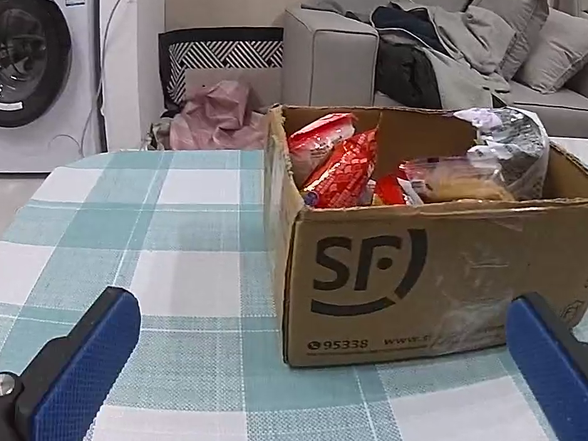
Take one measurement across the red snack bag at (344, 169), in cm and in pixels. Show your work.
Real span ≈ 3.0 cm
Edges: (329, 158), (365, 186)
Span in the image = √((365 − 329)² + (186 − 158)²) = 46 px
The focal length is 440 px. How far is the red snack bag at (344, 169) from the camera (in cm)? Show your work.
Distance from the camera = focal length × real span / span in the image = 440 × 3.0 / 46 = 28.7 cm
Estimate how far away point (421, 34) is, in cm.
170.6
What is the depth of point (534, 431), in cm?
22.5
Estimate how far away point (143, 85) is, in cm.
170.3
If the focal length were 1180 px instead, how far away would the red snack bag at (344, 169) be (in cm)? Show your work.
Distance from the camera = focal length × real span / span in the image = 1180 × 3.0 / 46 = 77.0 cm
